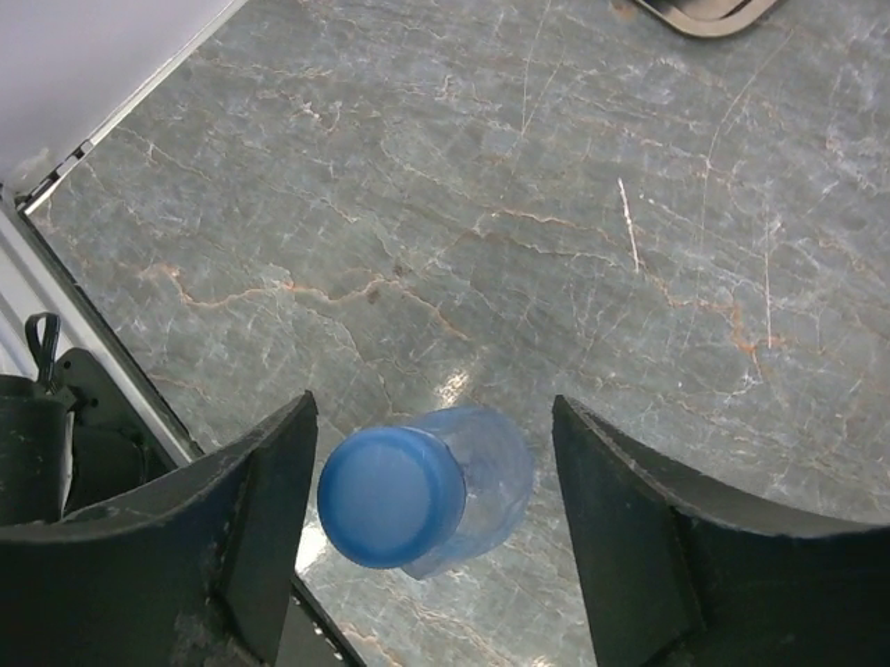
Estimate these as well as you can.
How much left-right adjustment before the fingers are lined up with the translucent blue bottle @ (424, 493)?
Laterally, the translucent blue bottle @ (424, 493) lies away from the gripper tips by 0.2 centimeters to the left.

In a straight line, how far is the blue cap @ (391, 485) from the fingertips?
The distance separating the blue cap @ (391, 485) from the fingertips is 3.0 centimeters.

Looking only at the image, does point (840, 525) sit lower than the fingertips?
Yes.

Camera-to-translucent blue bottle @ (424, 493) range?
In this image, the depth of the translucent blue bottle @ (424, 493) is roughly 12.2 centimeters.

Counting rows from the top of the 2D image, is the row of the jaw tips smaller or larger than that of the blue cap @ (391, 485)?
The row number is smaller for the jaw tips.

